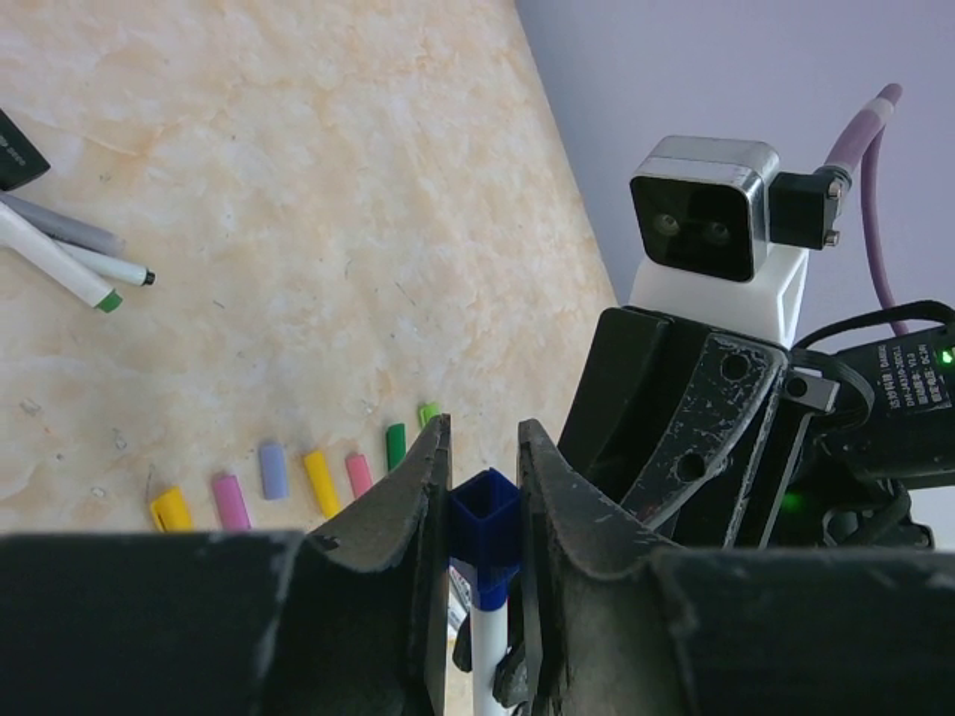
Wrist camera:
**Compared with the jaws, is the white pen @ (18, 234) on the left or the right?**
The answer is left.

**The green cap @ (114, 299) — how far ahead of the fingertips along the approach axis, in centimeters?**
That'd be 11.3 centimeters.

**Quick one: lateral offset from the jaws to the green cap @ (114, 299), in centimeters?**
It comes to 17.6 centimeters left.

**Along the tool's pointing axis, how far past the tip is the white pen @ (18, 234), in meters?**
Around 0.115 meters forward.

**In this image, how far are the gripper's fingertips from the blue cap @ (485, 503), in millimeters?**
About 23 millimeters straight-line.

